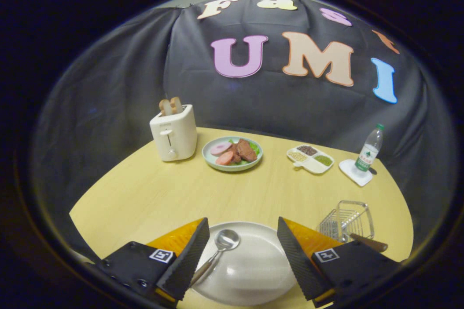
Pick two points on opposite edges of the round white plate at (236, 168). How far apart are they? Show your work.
Physical size ≈ 20.9 cm
Edges: (202, 154), (262, 154)
Apparent size = 262 - 202 = 60 px
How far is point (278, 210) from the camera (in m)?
0.314
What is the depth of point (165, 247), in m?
0.074
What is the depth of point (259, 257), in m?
0.208
